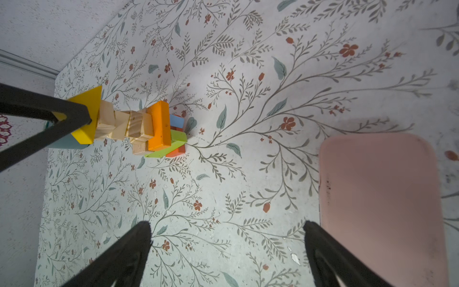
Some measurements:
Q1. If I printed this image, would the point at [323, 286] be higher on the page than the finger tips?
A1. no

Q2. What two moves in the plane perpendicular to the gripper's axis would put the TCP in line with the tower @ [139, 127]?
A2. left: 107 mm and up: 12 mm

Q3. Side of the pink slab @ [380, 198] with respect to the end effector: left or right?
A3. right

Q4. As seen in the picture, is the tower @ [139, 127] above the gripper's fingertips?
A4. yes

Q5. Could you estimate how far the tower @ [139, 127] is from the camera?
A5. 196 mm

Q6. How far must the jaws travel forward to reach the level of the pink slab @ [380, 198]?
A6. 24 mm

